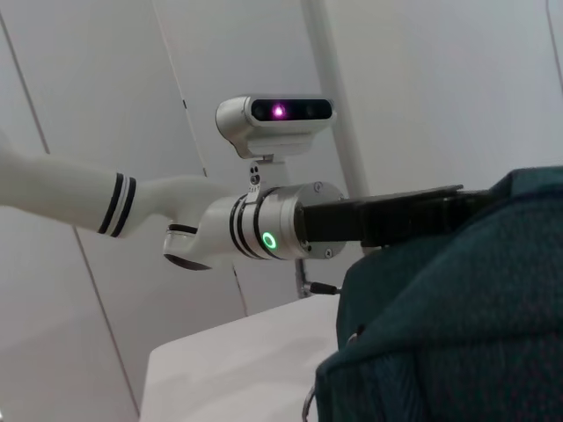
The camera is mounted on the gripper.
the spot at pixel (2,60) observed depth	105.6 centimetres
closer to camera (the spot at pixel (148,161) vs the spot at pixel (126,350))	The spot at pixel (148,161)
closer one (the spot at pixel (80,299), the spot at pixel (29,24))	The spot at pixel (29,24)
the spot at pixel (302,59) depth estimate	101.6 centimetres
